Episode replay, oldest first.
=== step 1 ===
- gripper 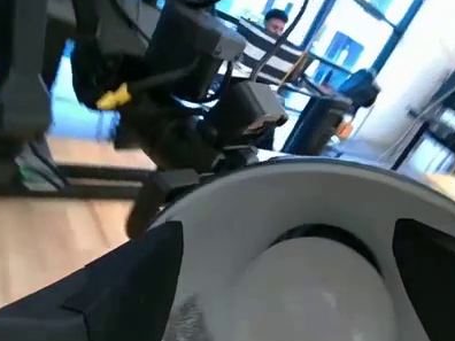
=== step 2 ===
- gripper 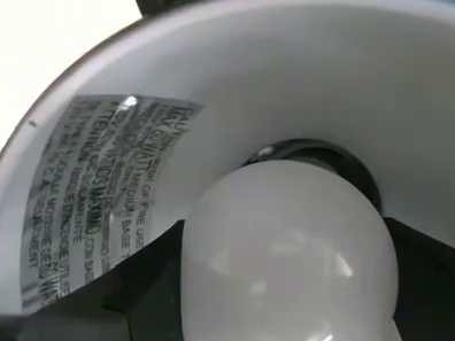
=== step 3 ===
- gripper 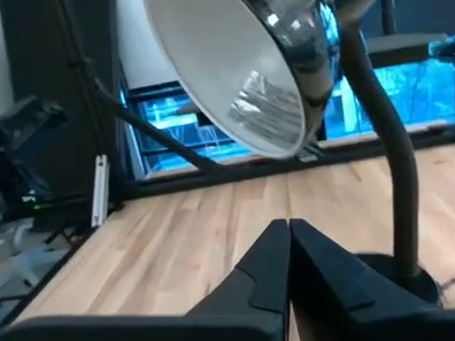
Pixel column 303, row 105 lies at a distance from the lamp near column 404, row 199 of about 17 centimeters.
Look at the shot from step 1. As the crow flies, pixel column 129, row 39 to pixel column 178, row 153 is 15 centimeters.
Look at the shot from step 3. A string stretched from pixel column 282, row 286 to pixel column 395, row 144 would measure 25 centimeters.
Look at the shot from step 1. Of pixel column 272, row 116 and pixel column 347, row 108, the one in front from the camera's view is pixel column 272, row 116.
